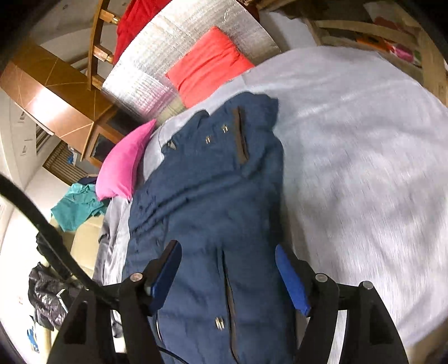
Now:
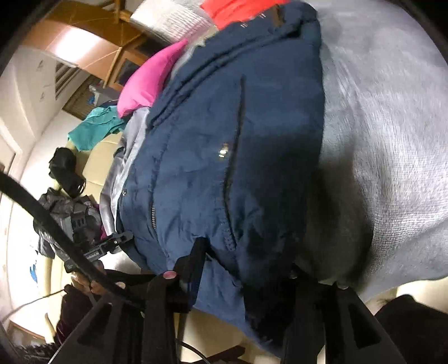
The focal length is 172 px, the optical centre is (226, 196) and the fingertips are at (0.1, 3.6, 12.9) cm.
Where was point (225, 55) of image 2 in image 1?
[195, 189]
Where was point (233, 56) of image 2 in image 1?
[202, 194]
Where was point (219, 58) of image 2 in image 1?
[189, 190]
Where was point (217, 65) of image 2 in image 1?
[189, 198]
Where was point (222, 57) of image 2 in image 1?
[192, 191]
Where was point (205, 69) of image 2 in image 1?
[177, 199]
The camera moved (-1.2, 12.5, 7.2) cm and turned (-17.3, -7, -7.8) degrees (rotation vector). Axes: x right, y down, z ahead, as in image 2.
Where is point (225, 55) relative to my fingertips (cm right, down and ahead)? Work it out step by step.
In image 1: (195, 189)
Lens distortion: too large to triangulate
Depth ≈ 19.8 cm
Right of the camera ≈ -0.2 cm
Down from the camera ≈ -21.8 cm
Offset = (right, down, depth) - fingertips = (-0.2, -21.8, 19.8) - (0.1, 3.6, 12.9) = (-0.3, -25.4, 6.9) cm
If I closed now, would that point be between the fingertips? no
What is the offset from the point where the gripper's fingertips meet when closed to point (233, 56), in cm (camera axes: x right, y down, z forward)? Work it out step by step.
In image 1: (202, 194)
Lens distortion: too large to triangulate
Depth ≈ 18.6 cm
Right of the camera ≈ 1.0 cm
Down from the camera ≈ -20.1 cm
Offset = (right, down, depth) - fingertips = (1.0, -20.1, 18.6) - (0.1, 3.6, 12.9) = (0.9, -23.7, 5.7) cm
If I closed now, would that point be between the fingertips? no
